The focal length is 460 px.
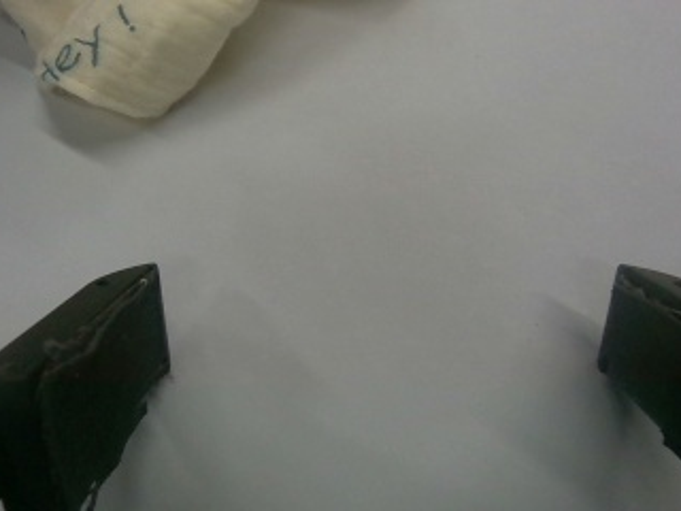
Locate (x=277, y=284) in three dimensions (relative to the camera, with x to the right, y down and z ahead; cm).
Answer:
(-1.5, 0.7, 11.0)

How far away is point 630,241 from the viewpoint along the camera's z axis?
0.109 m

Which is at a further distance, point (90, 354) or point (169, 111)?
point (169, 111)

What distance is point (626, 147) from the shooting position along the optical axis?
0.419ft

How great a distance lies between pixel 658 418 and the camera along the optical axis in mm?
72

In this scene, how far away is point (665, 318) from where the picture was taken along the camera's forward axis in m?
0.069

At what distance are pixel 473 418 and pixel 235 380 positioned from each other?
0.167 ft

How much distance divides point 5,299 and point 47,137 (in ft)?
0.186

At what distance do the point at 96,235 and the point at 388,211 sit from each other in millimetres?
70

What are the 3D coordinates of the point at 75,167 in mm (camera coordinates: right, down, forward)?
(-74, -25, 129)

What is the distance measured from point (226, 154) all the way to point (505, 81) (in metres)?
0.087

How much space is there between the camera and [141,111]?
0.445 feet

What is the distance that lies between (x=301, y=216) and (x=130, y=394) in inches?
2.37

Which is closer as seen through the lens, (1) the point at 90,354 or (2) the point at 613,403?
(1) the point at 90,354

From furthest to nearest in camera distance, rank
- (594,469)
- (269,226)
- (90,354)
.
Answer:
(269,226) → (594,469) → (90,354)

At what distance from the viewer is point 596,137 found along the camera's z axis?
0.426 feet

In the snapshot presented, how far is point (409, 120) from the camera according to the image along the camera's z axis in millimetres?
134

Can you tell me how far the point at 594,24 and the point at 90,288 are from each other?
0.170 metres

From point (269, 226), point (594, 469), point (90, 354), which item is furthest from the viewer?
point (269, 226)

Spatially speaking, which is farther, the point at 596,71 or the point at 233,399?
the point at 596,71

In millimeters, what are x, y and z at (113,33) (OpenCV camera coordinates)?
(-63, -62, 128)

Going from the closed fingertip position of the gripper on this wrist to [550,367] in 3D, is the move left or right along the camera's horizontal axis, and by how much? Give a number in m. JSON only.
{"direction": "right", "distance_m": 0.036}

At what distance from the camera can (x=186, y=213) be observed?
0.115m

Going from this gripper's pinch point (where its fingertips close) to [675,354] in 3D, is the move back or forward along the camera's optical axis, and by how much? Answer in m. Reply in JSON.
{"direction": "back", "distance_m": 0.044}

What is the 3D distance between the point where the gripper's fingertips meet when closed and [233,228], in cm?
3.9

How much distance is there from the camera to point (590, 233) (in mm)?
115

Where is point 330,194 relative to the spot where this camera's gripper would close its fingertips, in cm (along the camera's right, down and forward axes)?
(-1.2, -2.2, 1.0)
